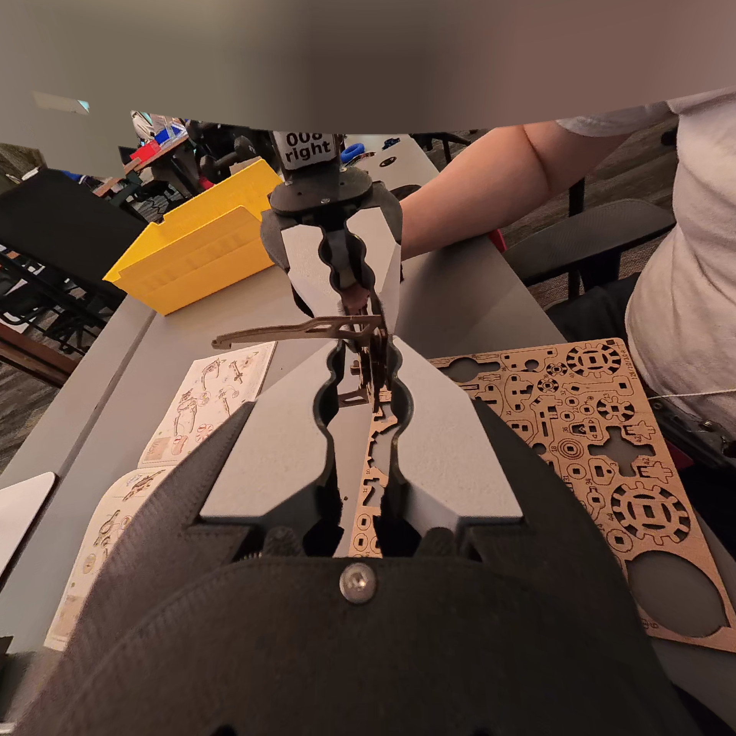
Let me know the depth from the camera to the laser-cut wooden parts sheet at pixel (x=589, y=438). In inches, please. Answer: 7.3 inches
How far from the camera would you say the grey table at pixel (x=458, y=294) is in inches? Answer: 12.1 inches
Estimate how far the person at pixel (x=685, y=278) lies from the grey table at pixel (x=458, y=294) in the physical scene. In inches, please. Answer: 6.7 inches
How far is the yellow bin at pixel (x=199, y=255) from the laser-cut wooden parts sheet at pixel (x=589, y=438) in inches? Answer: 21.6 inches
